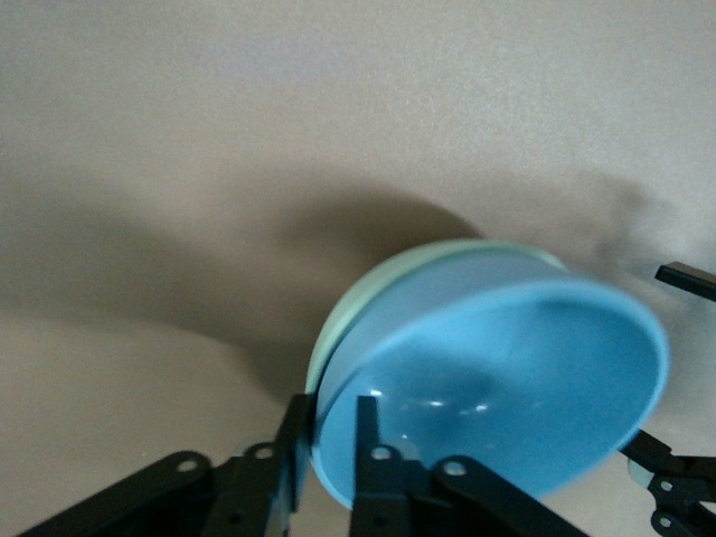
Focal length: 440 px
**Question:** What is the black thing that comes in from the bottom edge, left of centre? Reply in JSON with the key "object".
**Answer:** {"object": "robot gripper"}

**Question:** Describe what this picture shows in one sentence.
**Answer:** A black robot gripper is at a tilted blue bowl that sits inside a pale green bowl on a plain beige surface.

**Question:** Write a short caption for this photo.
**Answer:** Robot gripper at nested blue and green bowls

**Question:** Before grasping the green bowl at (364,300), does the gripper need to go left? (Y/N)
**Answer:** N.

**Question:** Given the gripper's current pointing direction, how far ahead of the fingertips is the blue bowl at (503,380)? Report lengths in m.
**Answer:** Around 0.034 m.

